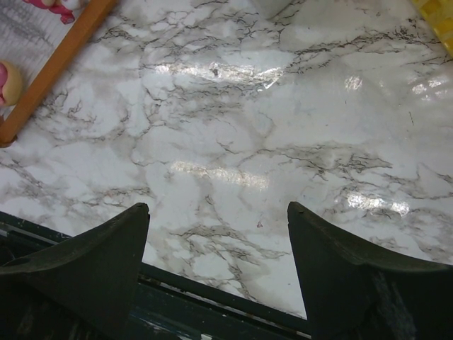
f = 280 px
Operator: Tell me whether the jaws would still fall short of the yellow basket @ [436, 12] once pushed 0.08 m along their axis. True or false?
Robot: True.
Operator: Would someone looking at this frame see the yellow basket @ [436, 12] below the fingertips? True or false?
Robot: False.
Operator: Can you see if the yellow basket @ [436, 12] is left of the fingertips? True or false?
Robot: False.
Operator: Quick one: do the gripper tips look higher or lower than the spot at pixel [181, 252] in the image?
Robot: Higher.
